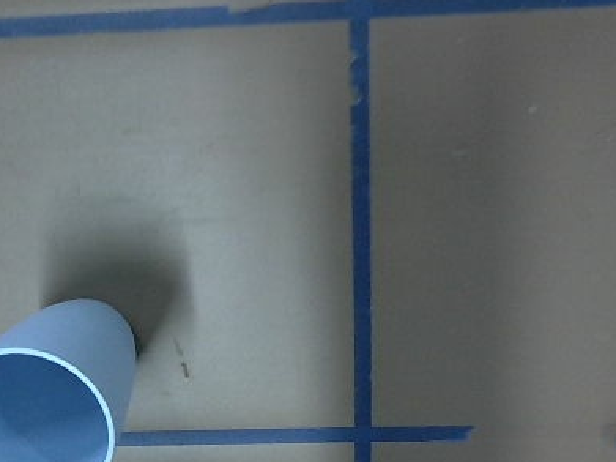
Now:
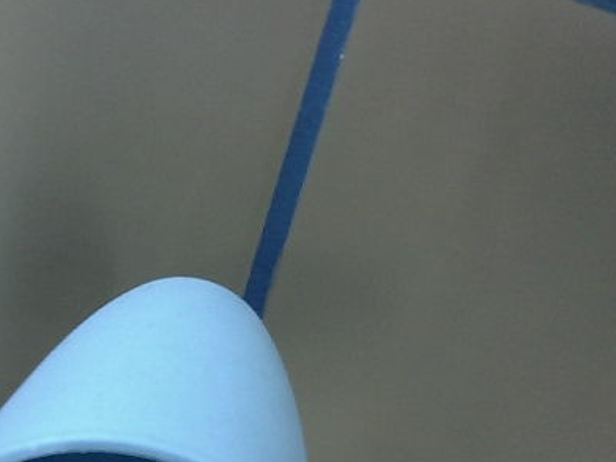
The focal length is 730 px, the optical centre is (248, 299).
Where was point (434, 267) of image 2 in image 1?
out of view
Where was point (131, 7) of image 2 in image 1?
out of view
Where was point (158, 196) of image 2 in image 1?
out of view
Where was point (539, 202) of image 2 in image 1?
out of view
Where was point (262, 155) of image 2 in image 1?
out of view
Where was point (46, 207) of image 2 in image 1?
out of view
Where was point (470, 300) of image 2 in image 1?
out of view
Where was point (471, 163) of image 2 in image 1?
out of view
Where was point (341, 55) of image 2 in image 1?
out of view
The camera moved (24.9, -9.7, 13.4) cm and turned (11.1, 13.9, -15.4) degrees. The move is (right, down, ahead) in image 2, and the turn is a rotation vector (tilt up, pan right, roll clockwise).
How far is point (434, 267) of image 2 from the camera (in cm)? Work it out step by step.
Match in image 1: out of view, so can't triangulate
Estimated depth ≈ 28.6 cm
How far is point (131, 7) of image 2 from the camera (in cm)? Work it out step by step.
Match in image 1: out of view, so can't triangulate
Estimated depth ≈ 25.9 cm
